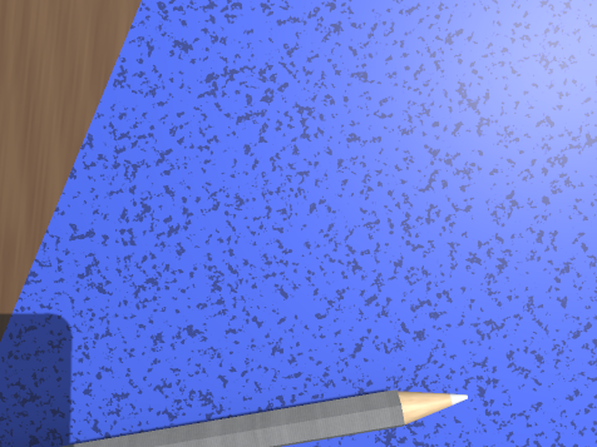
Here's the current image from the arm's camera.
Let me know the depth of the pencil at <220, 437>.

0.148 metres

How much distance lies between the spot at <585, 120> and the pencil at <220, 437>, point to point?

0.128 metres

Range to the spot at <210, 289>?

0.155 metres

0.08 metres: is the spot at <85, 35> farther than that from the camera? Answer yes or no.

yes

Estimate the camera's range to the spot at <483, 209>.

0.153 metres

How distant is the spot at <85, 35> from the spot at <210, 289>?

0.077 metres

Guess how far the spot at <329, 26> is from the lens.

0.150 metres

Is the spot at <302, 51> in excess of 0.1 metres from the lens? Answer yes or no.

yes

